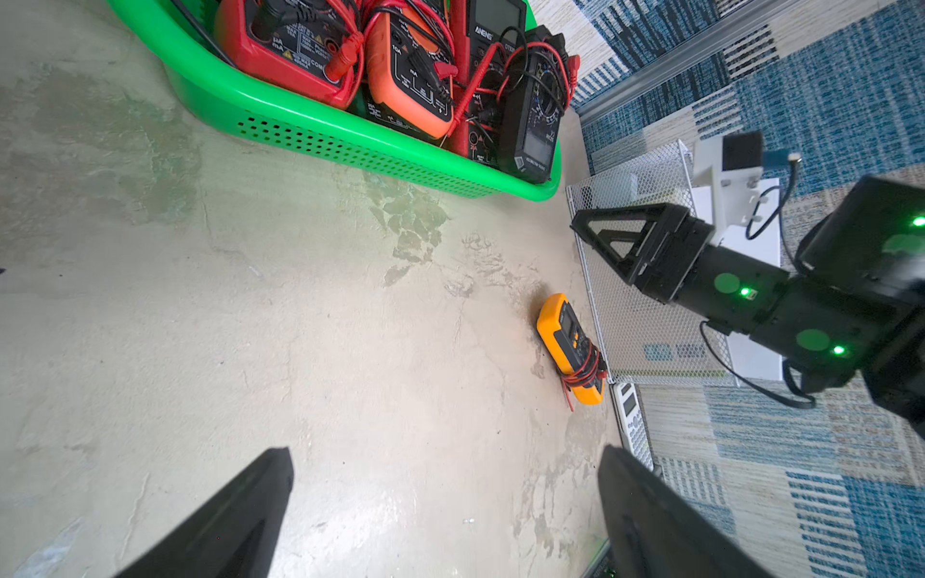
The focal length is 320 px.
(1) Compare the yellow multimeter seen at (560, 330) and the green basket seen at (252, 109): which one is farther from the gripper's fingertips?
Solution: The yellow multimeter.
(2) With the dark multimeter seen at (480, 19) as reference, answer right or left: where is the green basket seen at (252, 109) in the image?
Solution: Left.
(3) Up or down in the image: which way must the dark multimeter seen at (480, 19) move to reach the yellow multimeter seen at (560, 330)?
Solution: Down.
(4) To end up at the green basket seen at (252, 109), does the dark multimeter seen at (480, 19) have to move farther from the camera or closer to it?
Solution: Closer.
